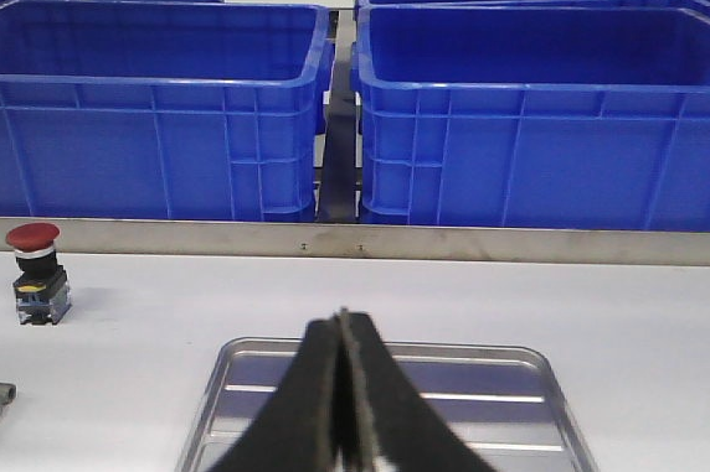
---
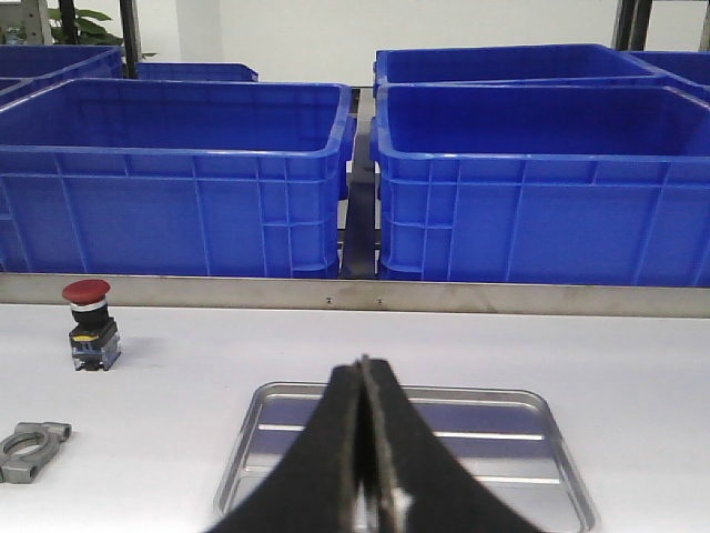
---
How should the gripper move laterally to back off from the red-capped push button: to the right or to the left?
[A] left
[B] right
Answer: B
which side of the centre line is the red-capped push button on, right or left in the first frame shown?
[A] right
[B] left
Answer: B
